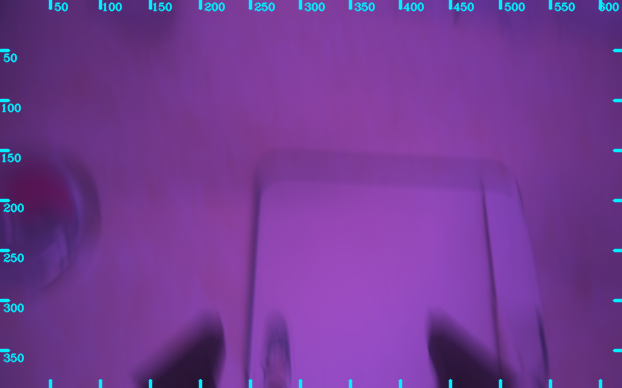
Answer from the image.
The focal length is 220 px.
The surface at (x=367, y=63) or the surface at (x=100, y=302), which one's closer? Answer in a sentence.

The surface at (x=100, y=302) is closer.

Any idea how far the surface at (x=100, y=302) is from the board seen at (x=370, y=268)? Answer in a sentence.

That's roughly 0.320 meters.

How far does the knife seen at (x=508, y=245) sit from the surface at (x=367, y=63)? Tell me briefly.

Straight line: 0.341 meters.

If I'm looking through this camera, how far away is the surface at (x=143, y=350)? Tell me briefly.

Estimated at 0.241 meters.

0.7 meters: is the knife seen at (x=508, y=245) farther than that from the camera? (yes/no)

no

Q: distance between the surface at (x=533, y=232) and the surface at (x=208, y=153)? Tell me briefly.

Just about 0.496 meters.

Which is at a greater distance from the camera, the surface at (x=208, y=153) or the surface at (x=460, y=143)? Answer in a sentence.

It's the surface at (x=460, y=143).

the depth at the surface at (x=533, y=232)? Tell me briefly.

Approximately 0.336 meters.

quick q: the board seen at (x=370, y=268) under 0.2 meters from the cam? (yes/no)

no

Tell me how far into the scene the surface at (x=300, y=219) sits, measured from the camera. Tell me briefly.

Roughly 0.290 meters from the viewpoint.

